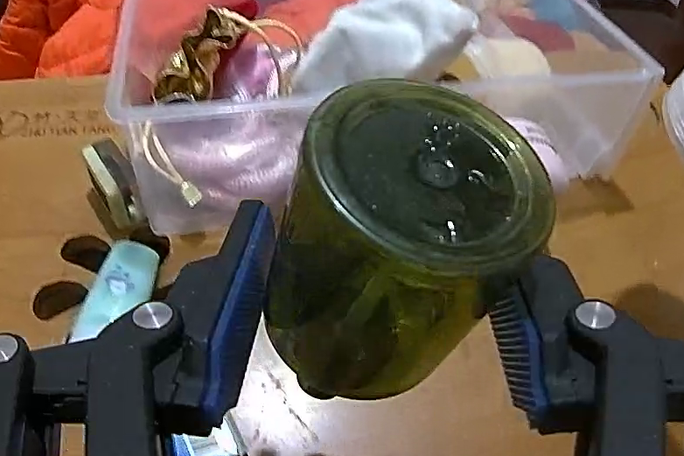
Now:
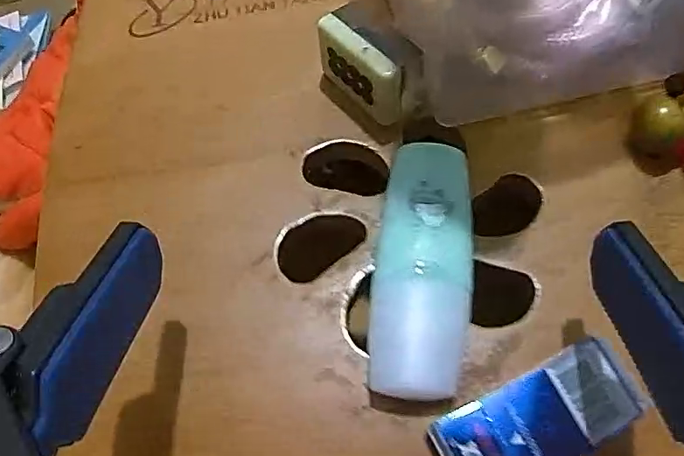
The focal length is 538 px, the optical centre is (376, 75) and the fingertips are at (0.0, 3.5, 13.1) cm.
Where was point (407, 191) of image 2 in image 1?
[107, 271]
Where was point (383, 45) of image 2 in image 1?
[117, 172]
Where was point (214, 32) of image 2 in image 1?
[34, 145]
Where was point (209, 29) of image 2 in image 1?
[31, 142]
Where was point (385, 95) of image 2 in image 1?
[113, 208]
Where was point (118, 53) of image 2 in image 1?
out of view
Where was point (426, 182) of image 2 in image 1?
[120, 267]
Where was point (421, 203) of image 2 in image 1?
[113, 280]
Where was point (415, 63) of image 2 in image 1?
[135, 187]
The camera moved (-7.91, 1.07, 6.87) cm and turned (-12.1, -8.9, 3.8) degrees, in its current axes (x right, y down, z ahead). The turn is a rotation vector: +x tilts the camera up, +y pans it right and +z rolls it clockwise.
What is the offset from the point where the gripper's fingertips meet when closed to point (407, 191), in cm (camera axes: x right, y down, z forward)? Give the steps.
Match in image 1: (107, 271)
Lens distortion: too large to triangulate
Depth by eye ≈ 14.0 cm
Right of the camera = (x - centre x) · depth / focal length = (407 - 376) · 14.0 / 538 = 0.8 cm
Down from the camera = (y - centre y) · depth / focal length = (191 - 75) · 14.0 / 538 = 3.0 cm
Offset = (right, down, depth) - fingertips = (0.8, 3.0, 14.0) - (0.0, 3.5, 13.1) = (0.8, -0.5, 0.9) cm
Would closing now pinch that exact spot? maybe
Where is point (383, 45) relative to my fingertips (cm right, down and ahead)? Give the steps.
Match in image 1: (117, 172)
Lens distortion: too large to triangulate
Depth by eye ≈ 16.1 cm
Right of the camera = (x - centre x) · depth / focal length = (383 - 376) · 16.1 / 538 = 0.2 cm
Down from the camera = (y - centre y) · depth / focal length = (45 - 75) · 16.1 / 538 = -0.9 cm
Offset = (right, down, depth) - fingertips = (0.2, -0.9, 16.1) - (0.0, 3.5, 13.1) = (0.2, -4.4, 3.0) cm
Would closing now pinch that exact spot? no
